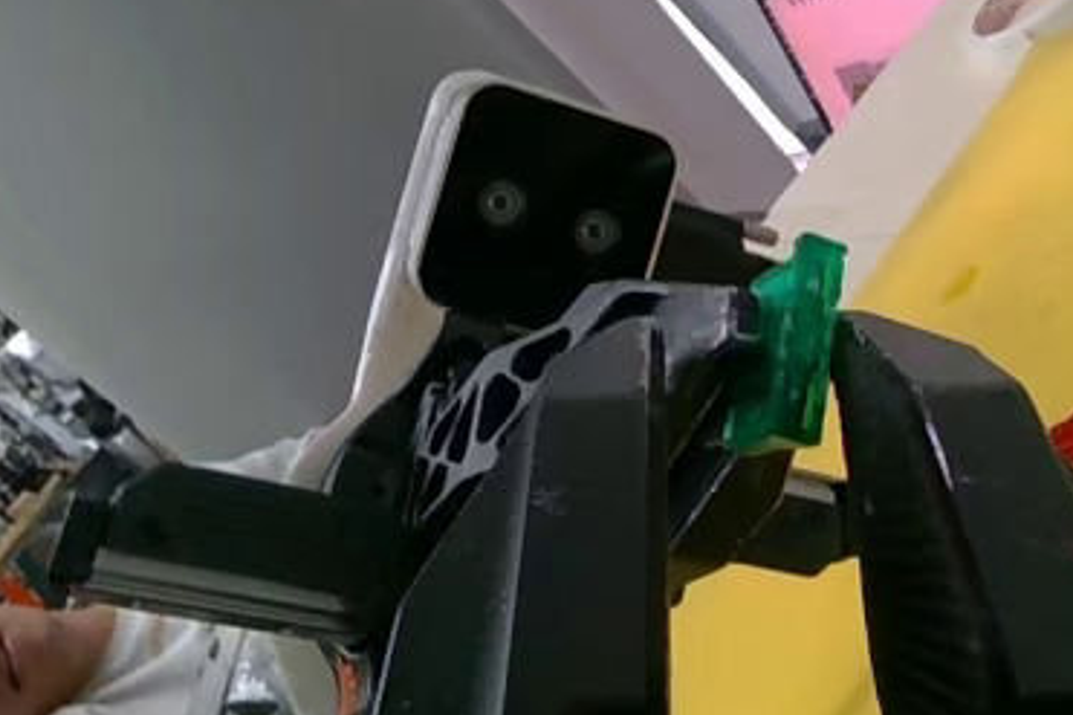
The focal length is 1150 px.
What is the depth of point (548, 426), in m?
0.076
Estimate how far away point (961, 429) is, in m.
0.075
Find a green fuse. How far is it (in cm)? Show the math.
Position in the image: (776, 412)
Edges: (769, 450), (811, 234)
Span in the image = √((811 - 769)² + (450 - 234)²) = 220 px
Physical span ≈ 2.0 cm
Depth = focal length · physical span / span in the image = 1150 · 2.0 / 220 = 10.5 cm
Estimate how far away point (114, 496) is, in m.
0.138
